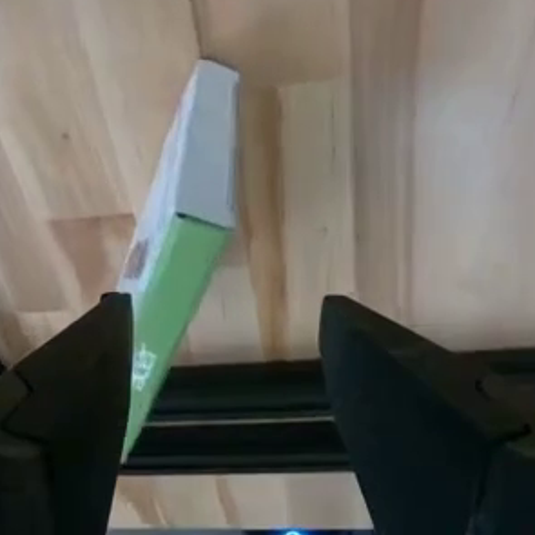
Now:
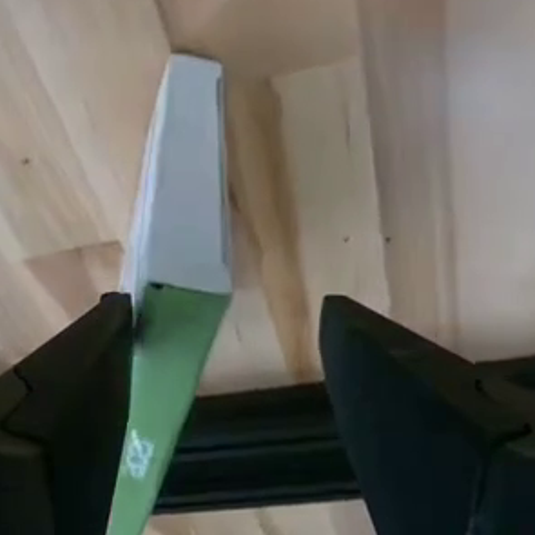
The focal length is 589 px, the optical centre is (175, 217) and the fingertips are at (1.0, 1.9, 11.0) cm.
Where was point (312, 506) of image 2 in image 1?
[271, 476]
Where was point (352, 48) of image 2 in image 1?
[343, 69]
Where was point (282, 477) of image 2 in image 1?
[247, 446]
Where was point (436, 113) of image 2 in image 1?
[405, 131]
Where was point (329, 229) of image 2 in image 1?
[310, 219]
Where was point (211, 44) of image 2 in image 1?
[232, 55]
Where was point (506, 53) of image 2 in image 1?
[463, 88]
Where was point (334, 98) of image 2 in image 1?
[324, 110]
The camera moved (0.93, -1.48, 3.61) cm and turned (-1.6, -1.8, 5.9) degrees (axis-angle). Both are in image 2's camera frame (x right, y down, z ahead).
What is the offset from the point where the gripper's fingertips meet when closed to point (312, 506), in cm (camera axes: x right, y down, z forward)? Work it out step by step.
Match in image 1: (271, 476)
Lens distortion: small
Corrected for the turn = (271, 476) rotated by (1.6, 1.8, -5.9) degrees = (314, 446)
Parallax in y = 446 - 506 = -60 px
Pixels from centre = 446 - 217 = 229 px
Depth = (focal length × move down - pixels from centre × move ahead) / parallax = (589 × (-1.48) - 229 × 3.61) / (-60) = (-871.72 - 826.69) / (-60) = -1698.41 / (-60) = 28.3 cm
Right of the camera ≈ 6.7 cm
Down from the camera ≈ 14.0 cm
Offset = (right, down, depth) - fingertips = (6.7, 14.0, 28.3) - (1.0, 1.9, 11.0) = (5.7, 12.1, 17.3) cm
Between the fingers? no
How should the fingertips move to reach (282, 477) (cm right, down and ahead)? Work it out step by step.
Match in image 1: (247, 446)
Lens distortion: small
Corrected for the turn = (247, 446) rotated by (1.6, 1.8, -5.9) degrees = (287, 419)
Parallax in y = 419 - 477 = -58 px
Pixels from centre = 419 - 217 = 202 px
Depth = (focal length × move down - pixels from centre × move ahead) / parallax = (589 × (-1.48) - 202 × 3.61) / (-58) = (-871.72 - 729.22) / (-58) = -1600.94 / (-58) = 27.6 cm
Right of the camera = (x - centre x) × depth / focal length = (282 - 175) × 27.6 / 589 = 5.0 cm
Down from the camera = (y - centre y) × depth / focal length = (477 - 217) × 27.6 / 589 = 12.2 cm
Offset = (right, down, depth) - fingertips = (5.0, 12.2, 27.6) - (1.0, 1.9, 11.0) = (4.0, 10.3, 16.6) cm
Between the fingers? no
